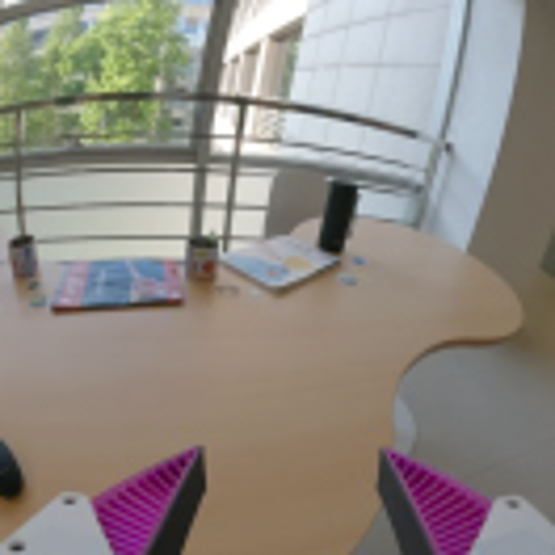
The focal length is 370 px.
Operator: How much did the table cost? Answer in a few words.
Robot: Can't tell from the photo
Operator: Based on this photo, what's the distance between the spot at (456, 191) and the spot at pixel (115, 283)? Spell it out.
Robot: Two thousand one hundred fifty-nine millimetres
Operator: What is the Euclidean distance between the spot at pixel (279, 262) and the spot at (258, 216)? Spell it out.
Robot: One thousand three hundred forty-four millimetres
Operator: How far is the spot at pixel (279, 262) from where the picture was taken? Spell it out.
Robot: Nine hundred twenty-five millimetres
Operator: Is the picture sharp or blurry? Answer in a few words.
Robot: Rather blurry
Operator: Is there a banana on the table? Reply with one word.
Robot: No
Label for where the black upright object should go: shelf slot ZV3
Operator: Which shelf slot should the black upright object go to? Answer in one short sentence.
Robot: It should go to shelf slot ZV3.
